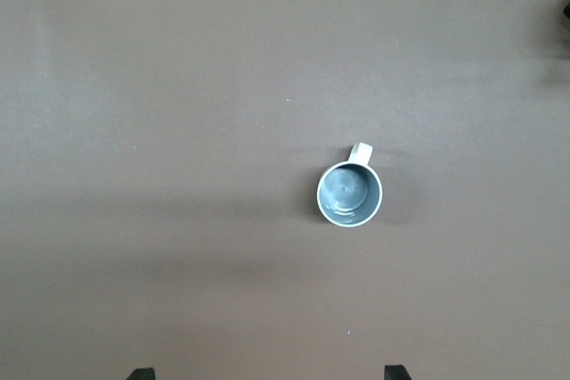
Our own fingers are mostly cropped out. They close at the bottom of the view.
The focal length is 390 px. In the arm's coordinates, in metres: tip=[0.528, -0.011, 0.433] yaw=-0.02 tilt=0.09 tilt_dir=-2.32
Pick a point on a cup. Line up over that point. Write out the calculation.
Cup: pixel (349, 188)
Where the gripper would land: (305, 216)
Error right in the picture ≈ 0.066 m
Error up in the picture ≈ 0.043 m
Picture right, in the arm's axes = (cos(yaw), sin(yaw)) = (cos(-0.02), sin(-0.02)) = (1.000, -0.020)
Picture up, in the arm's axes = (-sin(yaw), cos(yaw)) = (0.020, 1.000)
Move = error right × picture right + error up × picture up = 0.066 × (1.000, -0.020) + 0.043 × (0.020, 1.000) = (0.067, 0.042) m
Goal = tip + move = (0.528, -0.011) + (0.067, 0.042) = (0.595, 0.031) m
Length of the move = √(0.067² + 0.042²) = 0.079 m
Lined up already (within 0.02 m)? 0.079 ≥ 0.02, so no
